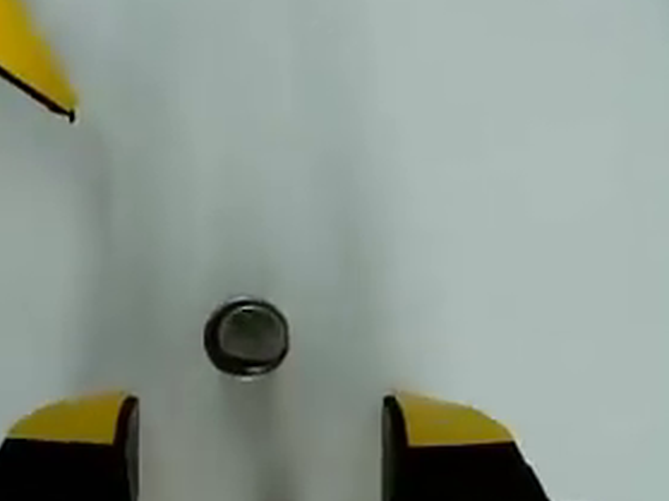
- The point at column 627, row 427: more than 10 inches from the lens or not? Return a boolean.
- false
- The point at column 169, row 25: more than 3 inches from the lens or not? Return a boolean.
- true
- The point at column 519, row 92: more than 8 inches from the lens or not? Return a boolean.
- false
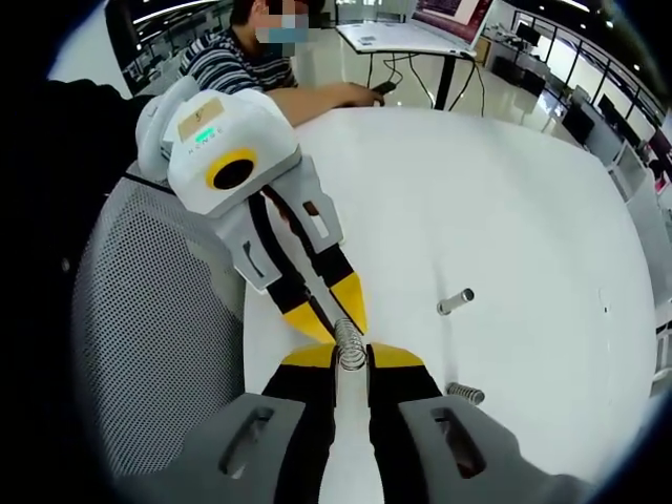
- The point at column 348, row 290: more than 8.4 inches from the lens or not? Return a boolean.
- false
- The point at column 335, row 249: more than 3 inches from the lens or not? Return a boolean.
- true
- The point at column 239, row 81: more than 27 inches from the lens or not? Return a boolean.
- false
